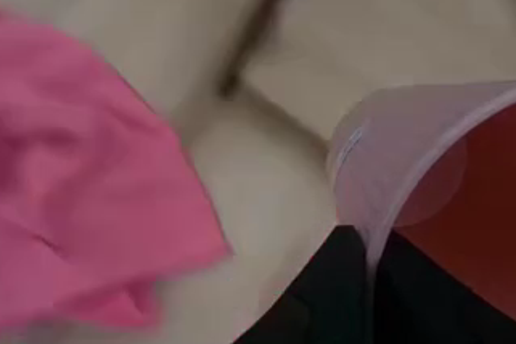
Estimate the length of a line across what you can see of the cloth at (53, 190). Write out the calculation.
Real size: about 20.7 cm
Edges: (53, 29), (53, 319)
Size in the image = 319 - 29 = 290 px
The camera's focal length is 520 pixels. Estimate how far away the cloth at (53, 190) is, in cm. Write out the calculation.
Distance from the camera = focal length * real size / size in the image = 520 * 20.7 / 290 = 37.1 cm
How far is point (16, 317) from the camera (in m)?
0.324
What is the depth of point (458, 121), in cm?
8.8
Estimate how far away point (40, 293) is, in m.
0.327
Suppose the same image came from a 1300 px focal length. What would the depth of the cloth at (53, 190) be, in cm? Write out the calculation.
Distance from the camera = focal length * real size / size in the image = 1300 * 20.7 / 290 = 92.8 cm
